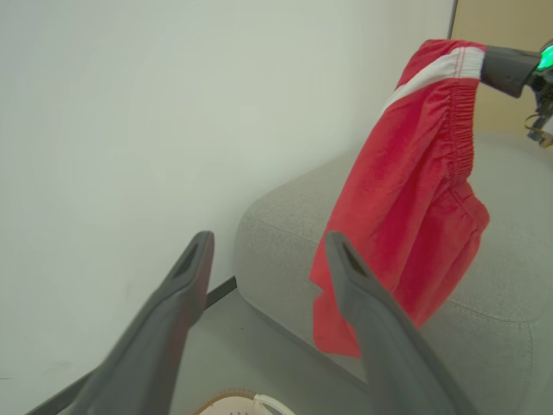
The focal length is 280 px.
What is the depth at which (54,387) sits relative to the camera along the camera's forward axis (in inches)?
20.73

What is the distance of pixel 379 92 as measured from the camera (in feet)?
3.72

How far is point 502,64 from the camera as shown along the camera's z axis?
0.19 metres

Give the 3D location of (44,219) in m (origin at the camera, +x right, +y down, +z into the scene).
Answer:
(-0.369, 0.020, 0.435)

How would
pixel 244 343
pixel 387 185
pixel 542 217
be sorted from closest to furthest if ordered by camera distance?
pixel 387 185 < pixel 542 217 < pixel 244 343

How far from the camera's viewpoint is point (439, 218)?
0.807 ft

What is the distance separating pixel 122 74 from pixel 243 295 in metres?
0.49

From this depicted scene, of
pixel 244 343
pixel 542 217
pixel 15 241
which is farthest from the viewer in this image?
pixel 244 343

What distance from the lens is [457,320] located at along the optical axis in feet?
1.15

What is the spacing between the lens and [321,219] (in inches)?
19.94

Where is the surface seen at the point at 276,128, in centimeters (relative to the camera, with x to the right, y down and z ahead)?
(-0.2, -21.3, 75.3)

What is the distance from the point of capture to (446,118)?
0.684ft

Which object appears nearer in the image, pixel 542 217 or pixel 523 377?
pixel 523 377

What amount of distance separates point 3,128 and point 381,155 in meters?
0.48

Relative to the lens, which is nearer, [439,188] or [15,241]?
[439,188]

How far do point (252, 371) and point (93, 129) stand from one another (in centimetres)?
57.0

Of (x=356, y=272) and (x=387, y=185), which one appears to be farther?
(x=387, y=185)

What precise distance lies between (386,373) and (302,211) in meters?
0.47

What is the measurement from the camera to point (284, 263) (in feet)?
1.68

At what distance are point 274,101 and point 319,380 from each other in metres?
0.66

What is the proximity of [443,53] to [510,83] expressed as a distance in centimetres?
5.4

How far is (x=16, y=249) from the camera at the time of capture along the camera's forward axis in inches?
16.50

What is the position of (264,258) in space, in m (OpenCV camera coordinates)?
(-0.023, 0.099, 0.547)
